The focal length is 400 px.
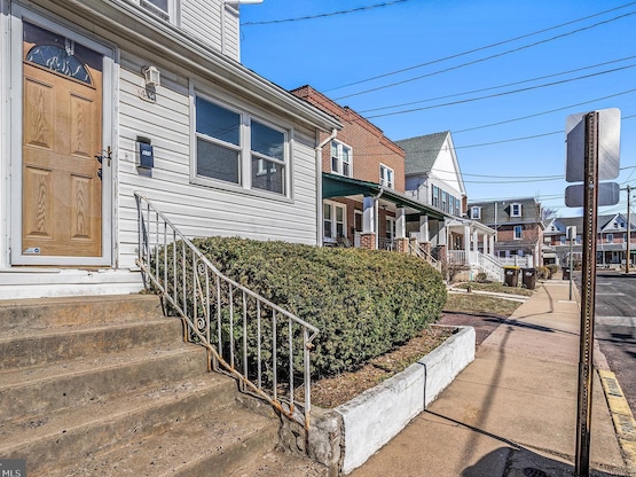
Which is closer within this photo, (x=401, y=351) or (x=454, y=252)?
(x=401, y=351)

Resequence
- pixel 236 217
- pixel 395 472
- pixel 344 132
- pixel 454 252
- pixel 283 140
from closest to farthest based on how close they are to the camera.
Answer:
1. pixel 395 472
2. pixel 236 217
3. pixel 283 140
4. pixel 344 132
5. pixel 454 252

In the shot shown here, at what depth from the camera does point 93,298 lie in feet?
11.8

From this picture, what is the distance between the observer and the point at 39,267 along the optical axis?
3690 millimetres

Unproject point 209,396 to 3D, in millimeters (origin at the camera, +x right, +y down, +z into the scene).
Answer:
(-799, 1155, 2936)

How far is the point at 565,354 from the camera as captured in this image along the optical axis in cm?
636

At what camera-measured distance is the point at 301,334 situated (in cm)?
327

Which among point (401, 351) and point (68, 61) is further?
point (401, 351)

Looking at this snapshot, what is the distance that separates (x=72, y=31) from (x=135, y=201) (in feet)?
5.87

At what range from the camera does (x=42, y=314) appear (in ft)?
10.2

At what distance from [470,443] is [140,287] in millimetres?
3599

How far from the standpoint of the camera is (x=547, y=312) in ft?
35.9

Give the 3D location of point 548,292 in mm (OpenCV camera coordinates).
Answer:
(9643, 2279, 16978)

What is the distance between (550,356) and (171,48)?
22.7 feet

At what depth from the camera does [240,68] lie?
5.71 metres

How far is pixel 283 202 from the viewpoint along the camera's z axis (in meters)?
7.07

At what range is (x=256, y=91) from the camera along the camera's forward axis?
614 cm

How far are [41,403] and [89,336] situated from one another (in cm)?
65

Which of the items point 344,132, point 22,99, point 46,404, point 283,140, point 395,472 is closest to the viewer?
point 46,404

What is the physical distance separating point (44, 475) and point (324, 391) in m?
2.10

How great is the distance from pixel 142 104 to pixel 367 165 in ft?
45.4

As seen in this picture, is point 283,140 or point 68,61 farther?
point 283,140

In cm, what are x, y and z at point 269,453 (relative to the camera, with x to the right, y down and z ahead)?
(-34, 149, 279)
